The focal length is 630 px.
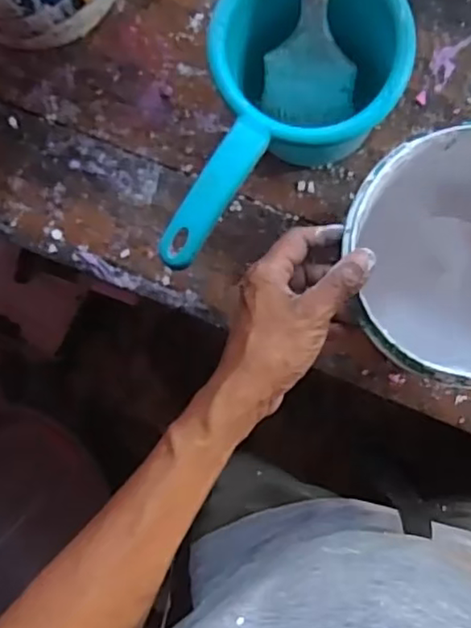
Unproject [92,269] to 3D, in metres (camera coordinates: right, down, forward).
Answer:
(-0.133, -0.042, 0.609)

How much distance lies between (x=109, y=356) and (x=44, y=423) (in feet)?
0.64

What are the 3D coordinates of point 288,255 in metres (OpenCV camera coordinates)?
(0.036, -0.038, 0.414)

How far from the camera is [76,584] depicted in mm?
330

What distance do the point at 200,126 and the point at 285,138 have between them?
160 millimetres

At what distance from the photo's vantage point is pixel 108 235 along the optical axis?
606 mm

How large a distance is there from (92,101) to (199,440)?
15.63 inches

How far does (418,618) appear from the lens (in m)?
0.30

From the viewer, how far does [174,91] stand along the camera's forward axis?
602mm

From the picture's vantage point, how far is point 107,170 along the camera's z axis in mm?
608

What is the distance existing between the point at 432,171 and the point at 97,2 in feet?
1.12

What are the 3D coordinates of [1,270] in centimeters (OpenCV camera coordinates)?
(-50.5, -9.4, 141.6)

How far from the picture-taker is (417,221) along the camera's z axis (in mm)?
540

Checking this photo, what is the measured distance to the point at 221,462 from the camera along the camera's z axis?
1.204 ft

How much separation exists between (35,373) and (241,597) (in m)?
1.14

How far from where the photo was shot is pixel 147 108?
1.987 feet

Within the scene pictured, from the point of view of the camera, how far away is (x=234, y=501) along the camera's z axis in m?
0.61
